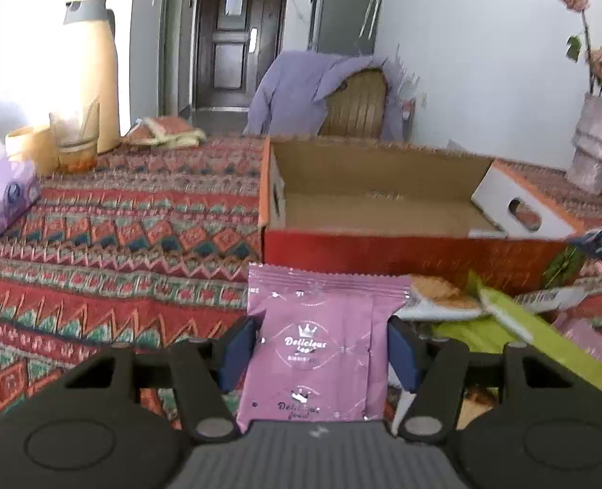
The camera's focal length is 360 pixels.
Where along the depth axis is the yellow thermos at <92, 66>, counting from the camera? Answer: That's 19.0 inches.
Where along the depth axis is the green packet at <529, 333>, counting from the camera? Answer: That's 8.0 inches.
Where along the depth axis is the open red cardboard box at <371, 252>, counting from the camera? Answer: That's 9.8 inches.
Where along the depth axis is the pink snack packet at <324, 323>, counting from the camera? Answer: That's 5.4 inches.
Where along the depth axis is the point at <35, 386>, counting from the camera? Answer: That's 6.9 inches.
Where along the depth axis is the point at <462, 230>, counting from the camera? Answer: That's 16.4 inches.
